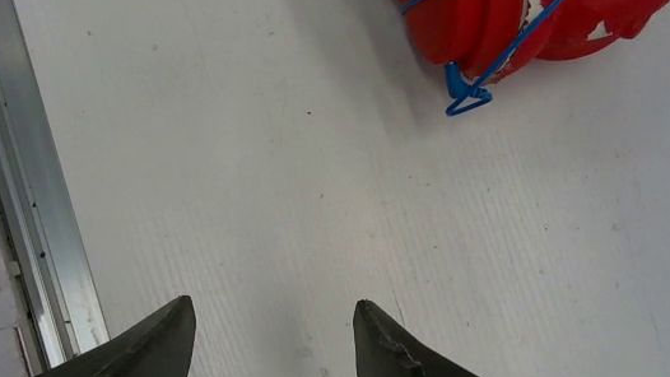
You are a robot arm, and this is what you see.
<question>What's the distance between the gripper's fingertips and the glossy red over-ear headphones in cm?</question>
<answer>14.9</answer>
